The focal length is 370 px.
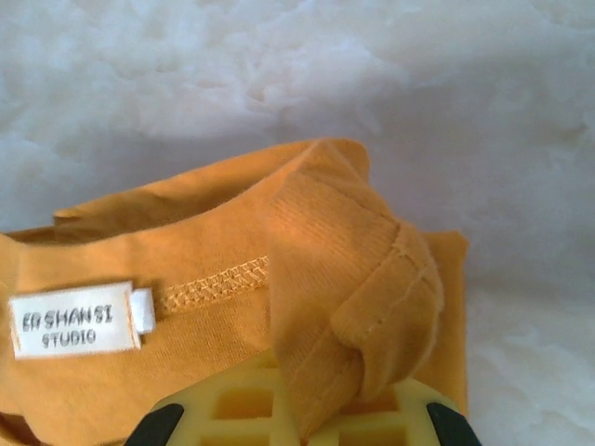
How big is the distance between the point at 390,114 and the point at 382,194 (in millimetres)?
40

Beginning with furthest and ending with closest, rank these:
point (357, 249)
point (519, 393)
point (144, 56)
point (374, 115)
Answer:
1. point (144, 56)
2. point (374, 115)
3. point (519, 393)
4. point (357, 249)

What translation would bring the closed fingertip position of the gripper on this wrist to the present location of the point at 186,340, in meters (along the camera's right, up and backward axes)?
(-0.030, 0.005, -0.002)

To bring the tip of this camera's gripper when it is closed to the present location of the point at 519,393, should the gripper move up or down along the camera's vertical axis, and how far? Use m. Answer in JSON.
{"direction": "down", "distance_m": 0.033}

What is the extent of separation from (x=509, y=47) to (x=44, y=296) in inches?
8.04

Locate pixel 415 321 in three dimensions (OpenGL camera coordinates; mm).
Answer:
(19, -16, -60)

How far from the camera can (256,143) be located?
0.675ft

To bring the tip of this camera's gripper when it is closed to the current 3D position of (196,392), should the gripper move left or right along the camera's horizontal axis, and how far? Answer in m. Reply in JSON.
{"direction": "left", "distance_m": 0.020}

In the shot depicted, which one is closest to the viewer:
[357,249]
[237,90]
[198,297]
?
[357,249]

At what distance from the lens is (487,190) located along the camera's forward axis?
16.1 centimetres

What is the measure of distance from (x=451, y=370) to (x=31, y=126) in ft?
1.08

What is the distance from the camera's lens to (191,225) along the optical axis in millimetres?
98

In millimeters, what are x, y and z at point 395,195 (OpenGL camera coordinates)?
(47, 15, -175)

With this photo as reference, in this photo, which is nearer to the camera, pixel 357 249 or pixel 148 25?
pixel 357 249

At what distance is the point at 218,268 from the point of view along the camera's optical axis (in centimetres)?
9.5

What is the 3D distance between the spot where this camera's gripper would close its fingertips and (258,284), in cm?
2.3

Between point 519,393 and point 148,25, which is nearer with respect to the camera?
point 519,393

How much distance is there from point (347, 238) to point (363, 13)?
17.3 centimetres

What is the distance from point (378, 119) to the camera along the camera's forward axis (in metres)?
0.18

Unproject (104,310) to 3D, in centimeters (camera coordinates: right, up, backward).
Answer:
(-5.0, -2.2, -9.4)

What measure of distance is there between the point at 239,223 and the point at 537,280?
0.13 m

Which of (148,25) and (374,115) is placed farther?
(148,25)

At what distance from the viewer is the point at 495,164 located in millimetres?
161

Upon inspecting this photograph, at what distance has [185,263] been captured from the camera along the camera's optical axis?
9.6cm

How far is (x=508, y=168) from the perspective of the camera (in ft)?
0.52

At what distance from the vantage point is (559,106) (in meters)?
0.15
